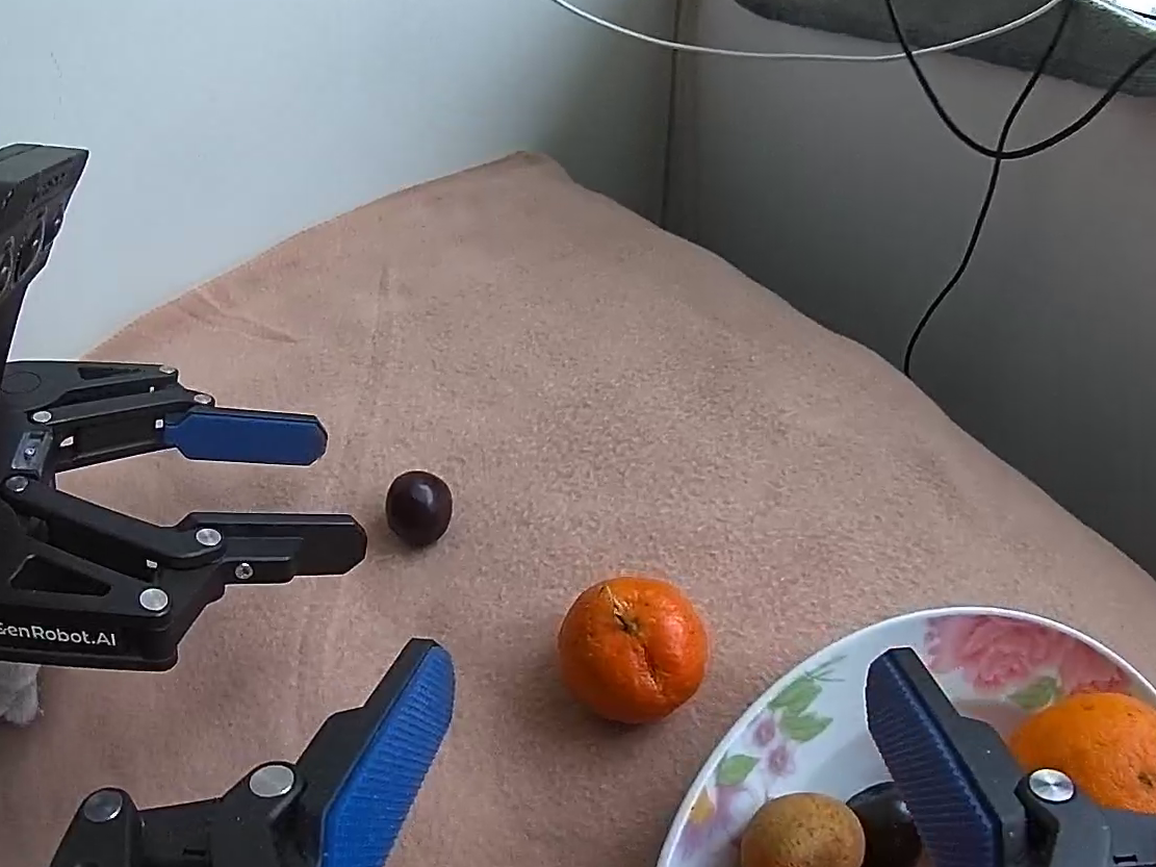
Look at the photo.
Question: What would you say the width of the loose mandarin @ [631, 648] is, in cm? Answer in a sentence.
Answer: Edge to edge, the loose mandarin @ [631, 648] spans 4.1 cm.

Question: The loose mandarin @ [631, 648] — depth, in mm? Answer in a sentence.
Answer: The range from the camera to the loose mandarin @ [631, 648] is 161 mm.

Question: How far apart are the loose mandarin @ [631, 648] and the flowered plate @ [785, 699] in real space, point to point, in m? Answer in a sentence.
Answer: distance from the loose mandarin @ [631, 648] to the flowered plate @ [785, 699] is roughly 0.041 m

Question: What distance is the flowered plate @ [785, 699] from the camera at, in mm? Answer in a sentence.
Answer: The camera sees the flowered plate @ [785, 699] at a depth of 152 mm.

